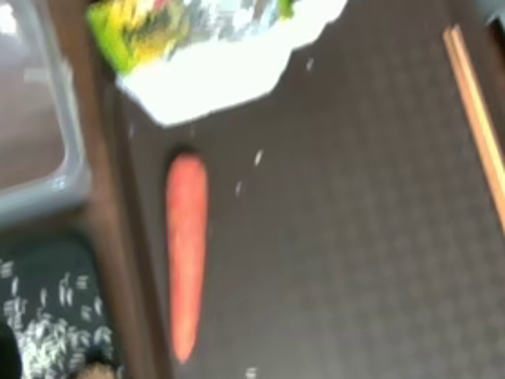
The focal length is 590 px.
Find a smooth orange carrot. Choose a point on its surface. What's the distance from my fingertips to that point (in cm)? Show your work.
Where the fingertips would meet: at (276, 348), depth ~ 9.5 cm
Smooth orange carrot: at (188, 183), depth ~ 40.0 cm
Ahead = object depth - fingertip depth = 40.0 - 9.5 = 30.5 cm
Right of the fingertips ~ -6.3 cm
Down from the fingertips ~ -0.5 cm
Straight-line distance = sqrt(ahead**2 + right**2 + down**2) = sqrt(30.5**2 + (-6.3)**2 + (-0.5)**2) = 31.1 cm
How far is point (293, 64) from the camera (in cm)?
45.7
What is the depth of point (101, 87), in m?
0.435
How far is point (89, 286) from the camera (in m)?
0.399
